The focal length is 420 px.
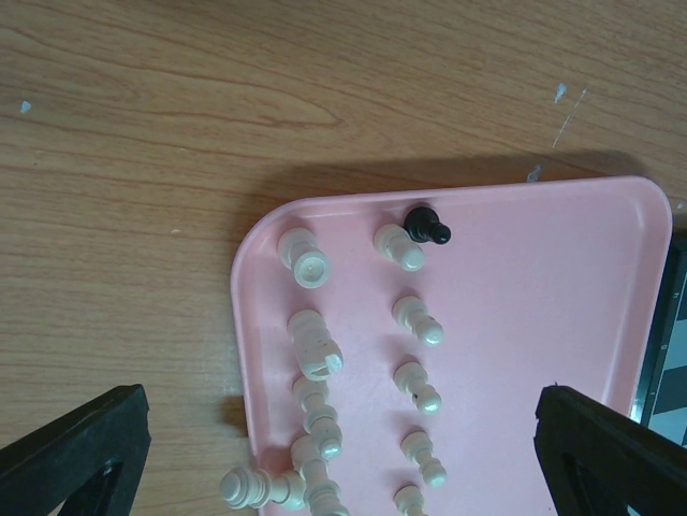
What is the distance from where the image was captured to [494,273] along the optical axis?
8.12 inches

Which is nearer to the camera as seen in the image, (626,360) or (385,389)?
(385,389)

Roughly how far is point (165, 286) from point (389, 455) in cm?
14.5

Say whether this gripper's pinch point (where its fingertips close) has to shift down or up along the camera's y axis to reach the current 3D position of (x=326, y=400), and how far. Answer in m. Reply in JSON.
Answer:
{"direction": "down", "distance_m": 0.029}

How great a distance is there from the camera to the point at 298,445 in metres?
0.202

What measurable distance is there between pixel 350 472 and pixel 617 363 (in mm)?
168

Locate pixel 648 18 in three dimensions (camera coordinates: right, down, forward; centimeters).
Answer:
(14.1, -11.0, 18.9)

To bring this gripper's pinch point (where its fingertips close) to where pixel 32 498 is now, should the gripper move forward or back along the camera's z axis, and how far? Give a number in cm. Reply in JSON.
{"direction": "back", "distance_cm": 3.4}

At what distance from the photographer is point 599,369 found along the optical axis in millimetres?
246

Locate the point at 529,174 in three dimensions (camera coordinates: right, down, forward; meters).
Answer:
(0.090, -0.040, 0.198)

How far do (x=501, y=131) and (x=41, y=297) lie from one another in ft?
0.661

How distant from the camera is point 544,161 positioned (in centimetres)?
19.8

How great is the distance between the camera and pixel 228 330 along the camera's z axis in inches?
7.14

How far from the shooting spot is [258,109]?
15.8cm

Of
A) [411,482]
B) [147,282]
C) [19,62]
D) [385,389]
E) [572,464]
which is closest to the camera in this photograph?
[572,464]

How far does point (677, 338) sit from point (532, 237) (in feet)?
0.380

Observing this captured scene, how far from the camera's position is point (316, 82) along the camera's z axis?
0.527 ft

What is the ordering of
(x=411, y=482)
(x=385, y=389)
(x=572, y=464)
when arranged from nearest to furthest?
1. (x=572, y=464)
2. (x=385, y=389)
3. (x=411, y=482)

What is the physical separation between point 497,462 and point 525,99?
20.2 centimetres

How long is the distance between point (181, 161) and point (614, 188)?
0.201 meters

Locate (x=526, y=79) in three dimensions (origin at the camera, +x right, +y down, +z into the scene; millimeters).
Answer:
(82, -79, 183)

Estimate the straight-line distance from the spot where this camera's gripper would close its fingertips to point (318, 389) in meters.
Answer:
0.097

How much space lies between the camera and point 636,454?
64 mm

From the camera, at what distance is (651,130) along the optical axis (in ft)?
0.683

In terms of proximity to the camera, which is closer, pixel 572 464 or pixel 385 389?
pixel 572 464

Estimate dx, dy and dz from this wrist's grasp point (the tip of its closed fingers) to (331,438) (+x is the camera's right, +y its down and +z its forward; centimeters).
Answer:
(-0.4, 3.4, 6.7)

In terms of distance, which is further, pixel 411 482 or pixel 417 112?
pixel 411 482
